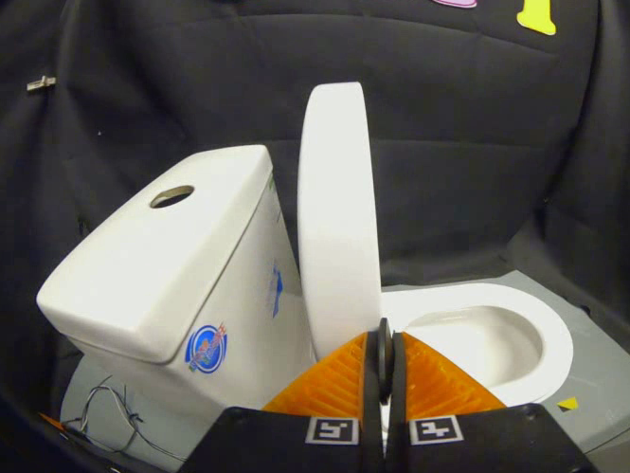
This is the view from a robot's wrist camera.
Tell me how far into the scene the cloth wall at [624, 169] sits, measured from the camera.
67.0 cm.
how much farther is the surface at [431, 238] compared to the surface at [441, 53]
41.5 cm.
Of the surface at [583, 373] and the bowl at [520, 330], which is a longer way from the camera?
The surface at [583, 373].
What depth would a depth sensor at the camera report for the surface at [457, 65]?
68.6 cm.
What distance separates the surface at [569, 126] from the camera?
81.9 cm.
What's the range from the camera to the surface at [283, 80]?
70.5 cm.
What's the as-the-crow-flies distance from the cloth wall at [624, 169] to the bowl at [520, 330]?
87.9 cm.
At what distance from the camera does the surface at [583, 187] appear?
87.1 cm.
